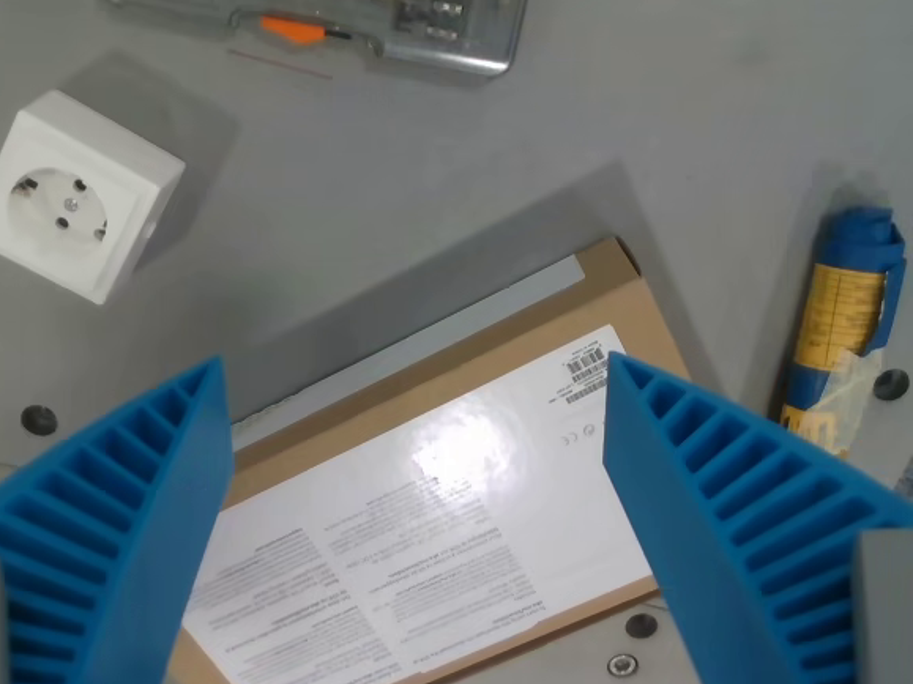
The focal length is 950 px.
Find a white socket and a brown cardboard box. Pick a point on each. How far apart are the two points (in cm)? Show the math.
White socket: pixel (78, 194), depth ≈ 40.6 cm
Brown cardboard box: pixel (614, 297), depth ≈ 39.7 cm
Gap across the image ≈ 23.0 cm
Depth gap = 40.6 - 39.7 = 0.9 cm
Distance = √(gap across the image² + depth gap²) = √(23.0² + 0.9²) = 23.0 cm
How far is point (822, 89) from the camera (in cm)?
41.9
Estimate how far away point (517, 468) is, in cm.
43.0
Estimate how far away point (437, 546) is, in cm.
44.8
